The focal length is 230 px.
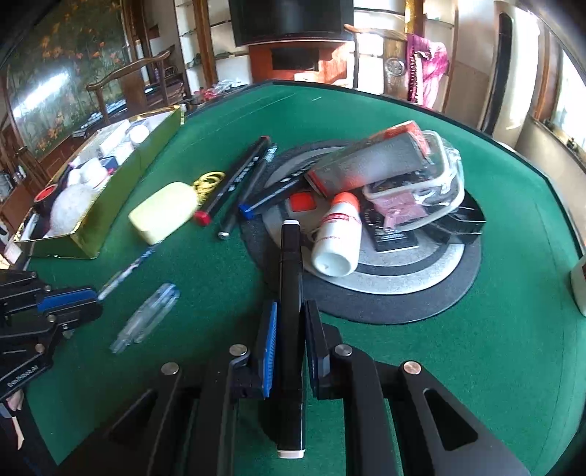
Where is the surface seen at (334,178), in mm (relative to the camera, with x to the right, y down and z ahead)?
(35, -55, 168)

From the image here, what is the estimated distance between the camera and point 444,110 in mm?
1266

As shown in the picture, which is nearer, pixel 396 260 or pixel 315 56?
pixel 396 260

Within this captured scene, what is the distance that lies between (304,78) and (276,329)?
2410 millimetres

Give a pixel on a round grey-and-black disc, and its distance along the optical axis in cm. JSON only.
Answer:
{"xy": [395, 282], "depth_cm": 14.1}

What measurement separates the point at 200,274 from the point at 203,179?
0.387 feet

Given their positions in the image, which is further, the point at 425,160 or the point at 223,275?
the point at 223,275

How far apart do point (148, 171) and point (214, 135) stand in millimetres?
115

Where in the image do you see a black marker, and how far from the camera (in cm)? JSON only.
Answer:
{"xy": [290, 293], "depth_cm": 12.4}

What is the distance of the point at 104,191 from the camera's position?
0.556ft

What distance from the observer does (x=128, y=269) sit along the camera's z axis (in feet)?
0.506

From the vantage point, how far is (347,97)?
418mm

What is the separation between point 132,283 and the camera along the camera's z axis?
0.491 ft

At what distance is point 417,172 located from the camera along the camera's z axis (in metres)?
0.128

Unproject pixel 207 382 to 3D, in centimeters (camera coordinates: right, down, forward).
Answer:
(-2.7, 4.3, 6.0)

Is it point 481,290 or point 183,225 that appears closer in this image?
point 481,290

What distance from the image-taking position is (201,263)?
0.520ft

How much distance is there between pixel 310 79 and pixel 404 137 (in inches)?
90.29

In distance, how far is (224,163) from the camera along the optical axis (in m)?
0.246
